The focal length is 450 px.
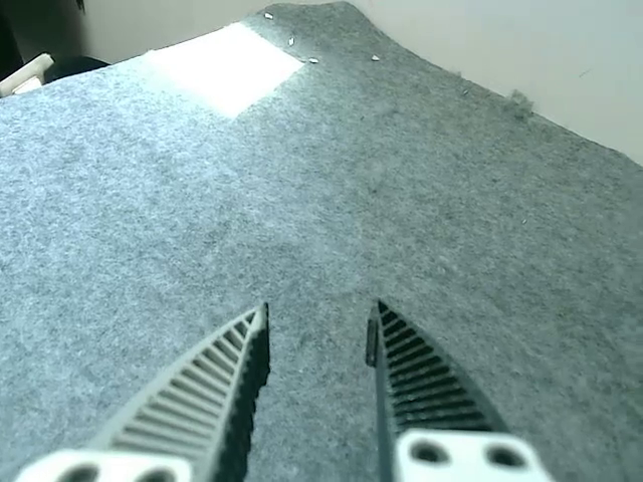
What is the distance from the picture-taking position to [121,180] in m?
0.308

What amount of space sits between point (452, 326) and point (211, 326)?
0.136 meters

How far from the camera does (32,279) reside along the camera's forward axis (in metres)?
0.249

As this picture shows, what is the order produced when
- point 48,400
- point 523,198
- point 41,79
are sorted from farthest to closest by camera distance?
point 41,79 > point 523,198 > point 48,400

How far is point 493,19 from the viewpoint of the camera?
1.395 feet

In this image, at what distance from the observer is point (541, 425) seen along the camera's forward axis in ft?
0.750

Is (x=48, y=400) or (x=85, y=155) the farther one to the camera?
(x=85, y=155)

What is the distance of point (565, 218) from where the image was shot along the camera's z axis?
0.341 m

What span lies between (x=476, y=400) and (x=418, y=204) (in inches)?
9.93

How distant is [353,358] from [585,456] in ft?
0.397

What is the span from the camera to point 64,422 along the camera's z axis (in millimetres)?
204

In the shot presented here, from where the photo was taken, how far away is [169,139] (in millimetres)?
343

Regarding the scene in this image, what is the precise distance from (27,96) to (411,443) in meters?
0.399

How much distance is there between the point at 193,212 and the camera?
29.6cm

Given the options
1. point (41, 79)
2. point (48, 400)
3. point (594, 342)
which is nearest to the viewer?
point (48, 400)

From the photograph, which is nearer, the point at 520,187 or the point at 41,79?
the point at 520,187

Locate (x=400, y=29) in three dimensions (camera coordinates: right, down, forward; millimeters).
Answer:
(87, -232, 493)

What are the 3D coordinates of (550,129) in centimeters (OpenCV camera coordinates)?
(21.5, -10.7, 42.4)

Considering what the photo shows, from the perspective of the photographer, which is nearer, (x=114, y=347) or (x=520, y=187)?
(x=114, y=347)

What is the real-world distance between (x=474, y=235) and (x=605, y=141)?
20.0 centimetres

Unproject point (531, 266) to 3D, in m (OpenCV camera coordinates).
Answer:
(0.141, 0.015, 0.303)

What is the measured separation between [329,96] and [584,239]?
0.239 m

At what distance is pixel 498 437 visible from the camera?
0.255 ft
